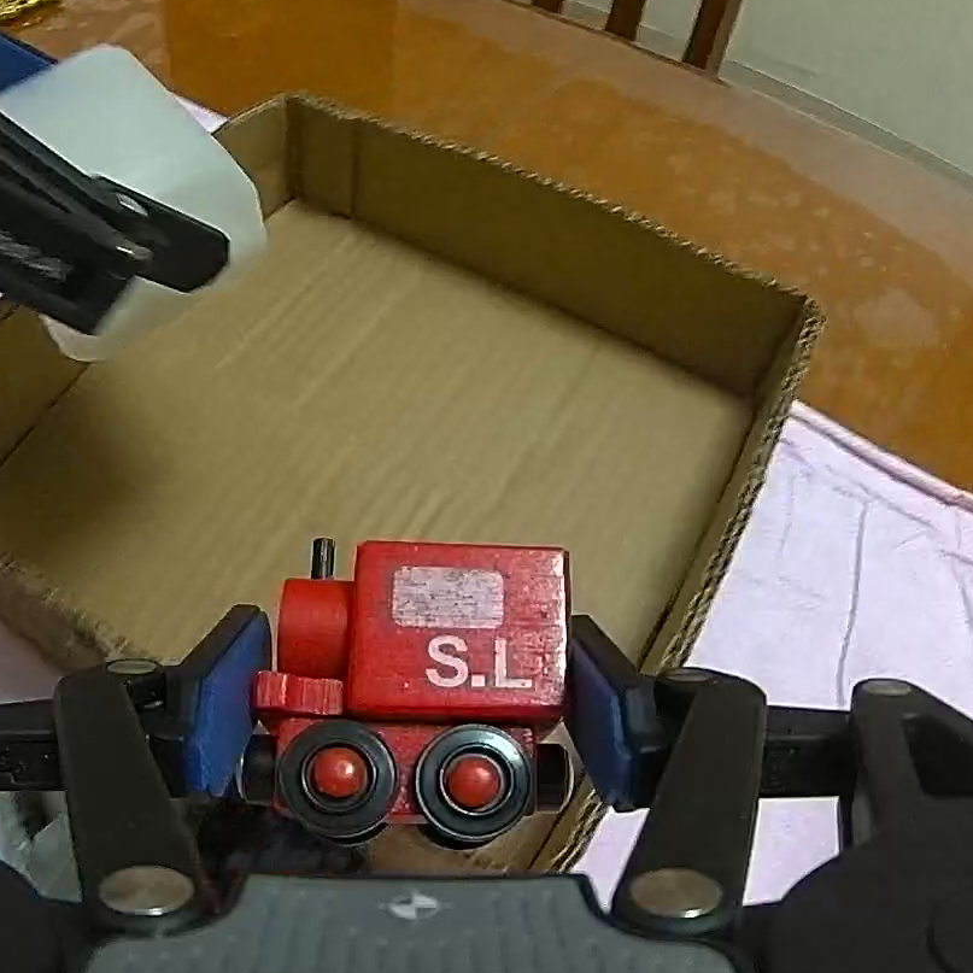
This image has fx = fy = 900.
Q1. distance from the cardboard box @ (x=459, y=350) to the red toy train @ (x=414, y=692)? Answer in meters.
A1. 0.264 meters.

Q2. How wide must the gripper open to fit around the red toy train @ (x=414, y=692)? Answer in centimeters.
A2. 4.5 centimeters.

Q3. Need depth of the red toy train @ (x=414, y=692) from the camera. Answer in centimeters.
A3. 12.3 centimeters.

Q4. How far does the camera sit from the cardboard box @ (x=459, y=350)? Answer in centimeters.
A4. 37.8 centimeters.

